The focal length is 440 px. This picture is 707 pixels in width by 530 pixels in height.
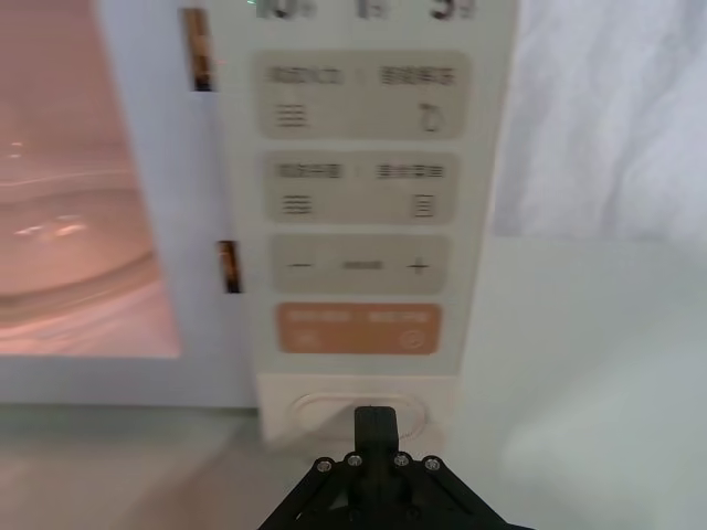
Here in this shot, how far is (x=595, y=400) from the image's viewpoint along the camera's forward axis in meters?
0.242

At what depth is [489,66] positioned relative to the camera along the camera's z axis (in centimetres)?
10.6

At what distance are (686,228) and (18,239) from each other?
2.059ft

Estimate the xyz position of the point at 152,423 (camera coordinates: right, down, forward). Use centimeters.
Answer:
(-10.4, 8.1, 22.4)

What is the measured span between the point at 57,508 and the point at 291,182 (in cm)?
17.7

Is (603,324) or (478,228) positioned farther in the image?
(603,324)

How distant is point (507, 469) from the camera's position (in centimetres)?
20.5

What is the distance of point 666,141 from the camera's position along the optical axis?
1.406ft

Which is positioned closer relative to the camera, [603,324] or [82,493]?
[82,493]

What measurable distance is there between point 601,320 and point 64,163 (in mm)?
516

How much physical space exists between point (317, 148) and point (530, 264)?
0.290 meters

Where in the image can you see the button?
(328,415)

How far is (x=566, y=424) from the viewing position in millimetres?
228

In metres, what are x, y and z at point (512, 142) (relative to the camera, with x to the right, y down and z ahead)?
(0.159, -0.125, 0.432)

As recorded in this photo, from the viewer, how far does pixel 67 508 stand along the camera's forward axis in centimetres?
18.6

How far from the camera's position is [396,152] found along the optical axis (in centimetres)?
11.8

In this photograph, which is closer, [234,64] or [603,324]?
[234,64]

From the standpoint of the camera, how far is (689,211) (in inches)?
18.13
